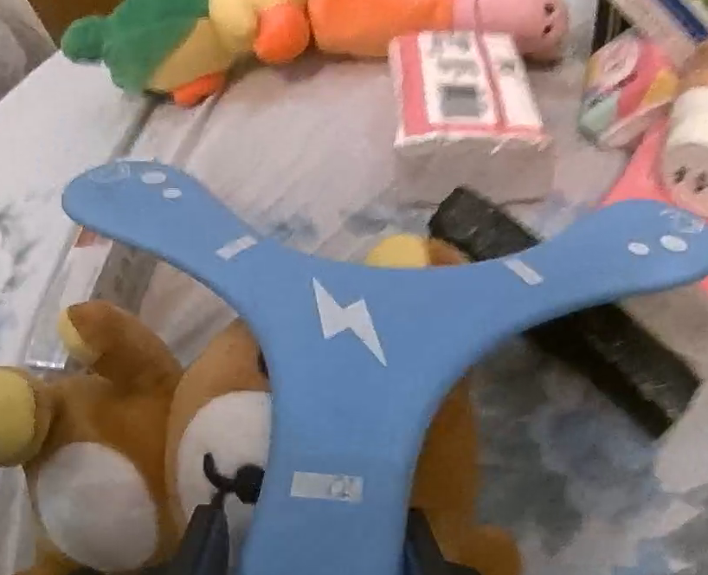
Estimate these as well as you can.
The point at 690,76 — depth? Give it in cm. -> 21.5 centimeters
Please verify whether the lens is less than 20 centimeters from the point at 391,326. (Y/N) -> Y
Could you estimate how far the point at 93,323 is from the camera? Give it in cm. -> 15.9 centimeters
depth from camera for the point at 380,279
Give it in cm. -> 15.7 centimeters
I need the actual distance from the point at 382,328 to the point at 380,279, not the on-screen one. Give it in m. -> 0.020 meters
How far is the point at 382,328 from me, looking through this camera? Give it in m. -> 0.142 meters
